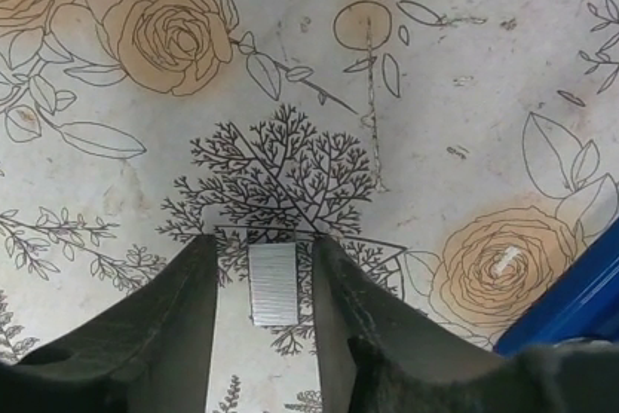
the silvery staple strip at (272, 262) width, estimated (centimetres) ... 1.2
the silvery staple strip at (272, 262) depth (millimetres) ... 153
